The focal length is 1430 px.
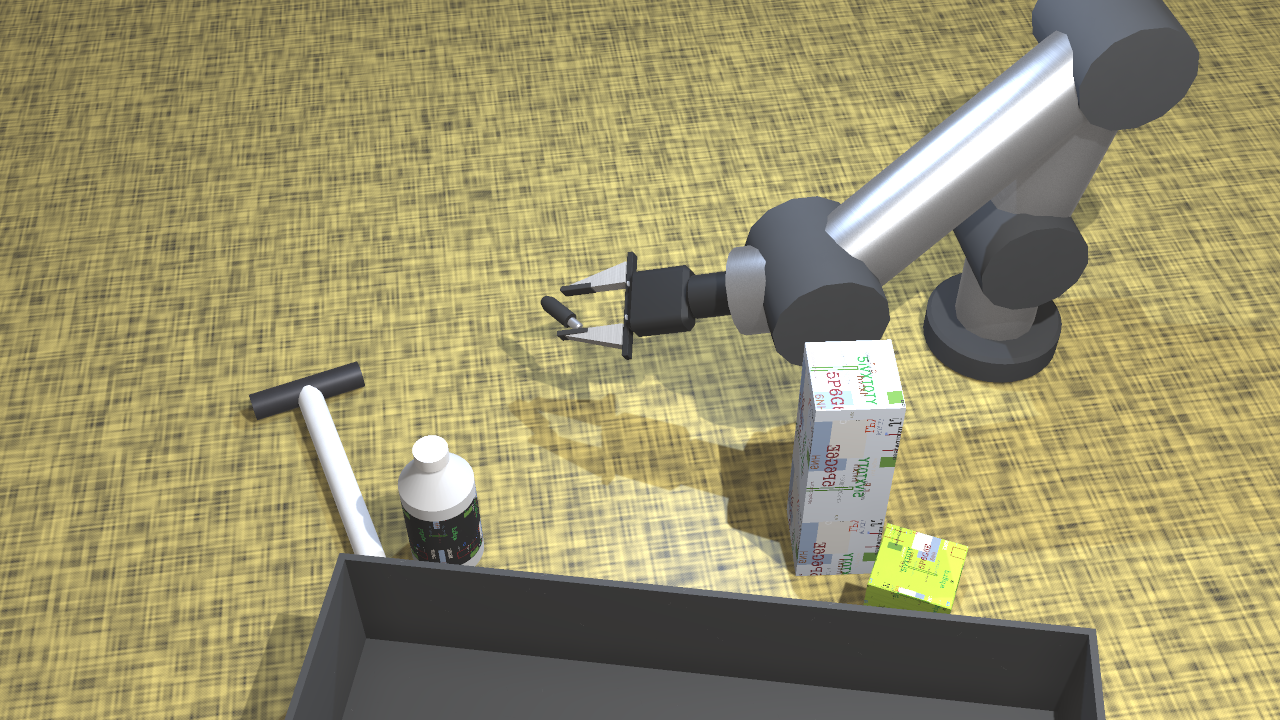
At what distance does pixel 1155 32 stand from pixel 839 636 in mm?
552

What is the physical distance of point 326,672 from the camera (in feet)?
3.703

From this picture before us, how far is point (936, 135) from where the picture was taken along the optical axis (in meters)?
1.227

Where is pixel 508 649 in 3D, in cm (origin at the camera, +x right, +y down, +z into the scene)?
(-11.2, 24.8, 122.1)

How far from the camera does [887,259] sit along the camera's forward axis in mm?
1224

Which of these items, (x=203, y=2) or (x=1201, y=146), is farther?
(x=203, y=2)

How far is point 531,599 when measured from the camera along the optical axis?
45.68 inches

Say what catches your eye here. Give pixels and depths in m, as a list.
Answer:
- hammer (327,443): 1.359 m
- plug (560,312): 1.347 m

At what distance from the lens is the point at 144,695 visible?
1204mm

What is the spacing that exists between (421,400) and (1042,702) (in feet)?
2.141

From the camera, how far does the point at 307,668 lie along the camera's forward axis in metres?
1.084

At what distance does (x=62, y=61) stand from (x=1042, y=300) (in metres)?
1.263

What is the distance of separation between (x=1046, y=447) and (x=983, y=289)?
17.0 cm

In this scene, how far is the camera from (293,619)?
4.116 ft

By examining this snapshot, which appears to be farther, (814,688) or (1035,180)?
(1035,180)

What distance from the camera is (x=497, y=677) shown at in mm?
1210

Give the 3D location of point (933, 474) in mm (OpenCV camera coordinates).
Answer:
(279, 109, 1360)

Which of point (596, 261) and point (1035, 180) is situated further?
point (596, 261)
